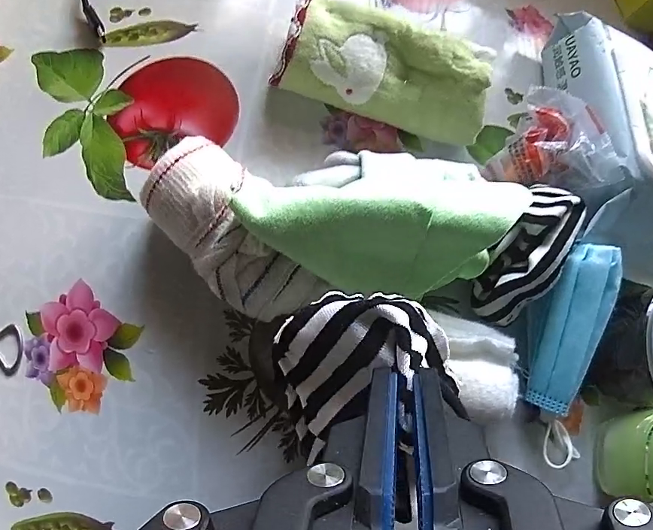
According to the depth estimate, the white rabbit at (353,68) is 21.0 cm from the camera.
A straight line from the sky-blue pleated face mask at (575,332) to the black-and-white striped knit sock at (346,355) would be 12.8 cm long.
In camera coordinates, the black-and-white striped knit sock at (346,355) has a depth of 12.8 cm.
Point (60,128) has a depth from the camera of 20.3 cm.
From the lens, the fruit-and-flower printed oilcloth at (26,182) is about 19.4 cm away.
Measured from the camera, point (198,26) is 23.1 cm away.
